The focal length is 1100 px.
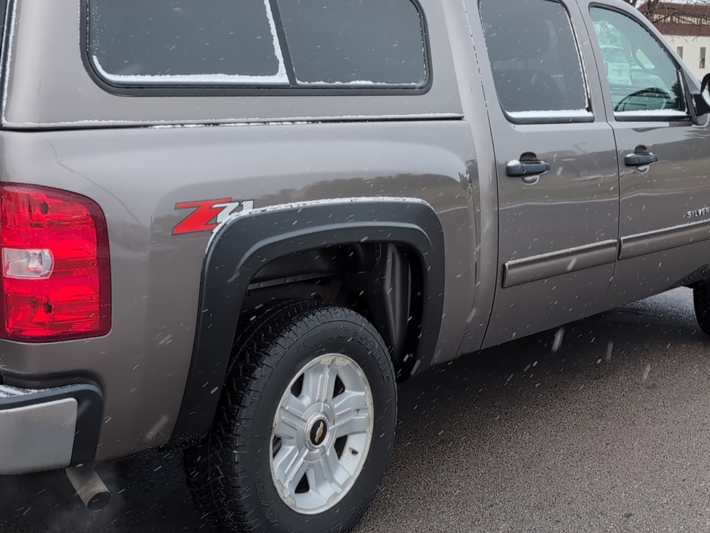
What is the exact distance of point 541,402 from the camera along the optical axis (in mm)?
5223

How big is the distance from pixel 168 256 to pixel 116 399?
41 cm

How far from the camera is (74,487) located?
3185 millimetres

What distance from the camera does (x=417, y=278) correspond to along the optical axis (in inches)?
154

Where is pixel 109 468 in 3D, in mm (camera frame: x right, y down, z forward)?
(-966, 795, 4311)

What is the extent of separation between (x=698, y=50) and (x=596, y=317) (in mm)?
45933

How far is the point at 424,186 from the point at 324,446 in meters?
0.94

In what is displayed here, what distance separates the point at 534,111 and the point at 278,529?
6.60ft

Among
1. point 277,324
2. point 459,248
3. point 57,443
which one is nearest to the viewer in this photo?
point 57,443

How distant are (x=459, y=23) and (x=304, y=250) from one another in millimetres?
1237

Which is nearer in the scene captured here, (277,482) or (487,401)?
(277,482)

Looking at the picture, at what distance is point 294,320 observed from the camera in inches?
133

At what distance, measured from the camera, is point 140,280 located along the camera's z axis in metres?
2.88

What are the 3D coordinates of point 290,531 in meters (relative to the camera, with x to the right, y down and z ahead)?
(-0.20, 0.82, 3.42)

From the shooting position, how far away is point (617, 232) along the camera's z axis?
483cm

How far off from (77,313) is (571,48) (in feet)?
9.16

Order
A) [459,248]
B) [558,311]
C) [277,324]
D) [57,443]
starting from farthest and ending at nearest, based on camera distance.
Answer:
1. [558,311]
2. [459,248]
3. [277,324]
4. [57,443]

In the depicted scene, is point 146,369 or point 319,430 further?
point 319,430

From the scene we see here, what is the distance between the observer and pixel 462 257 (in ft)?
13.1

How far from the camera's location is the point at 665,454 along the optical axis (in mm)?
4523

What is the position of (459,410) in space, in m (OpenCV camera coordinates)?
(0.48, 0.66, 5.12)

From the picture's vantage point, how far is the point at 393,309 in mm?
3897

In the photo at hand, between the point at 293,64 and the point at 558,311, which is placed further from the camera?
the point at 558,311
